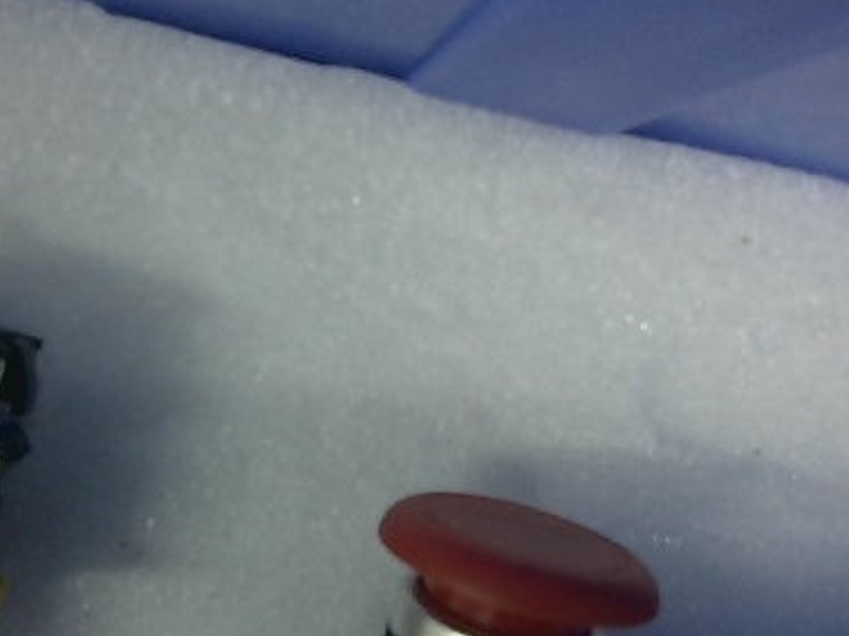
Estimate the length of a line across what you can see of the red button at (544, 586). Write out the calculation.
Real span ~ 3.7 cm
Edge pixels: (382, 528), (641, 622)
Apparent span = sqrt((641 - 382)**2 + (622 - 528)**2) = 276 px
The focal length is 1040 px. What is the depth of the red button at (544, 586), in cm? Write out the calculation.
Depth = focal length * real span / apparent span = 1040 * 3.7 / 276 = 13.9 cm
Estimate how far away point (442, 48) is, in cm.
13.3
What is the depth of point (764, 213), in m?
0.17
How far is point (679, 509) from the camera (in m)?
0.17
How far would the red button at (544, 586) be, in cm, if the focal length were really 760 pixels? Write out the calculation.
Depth = focal length * real span / apparent span = 760 * 3.7 / 276 = 10.2 cm
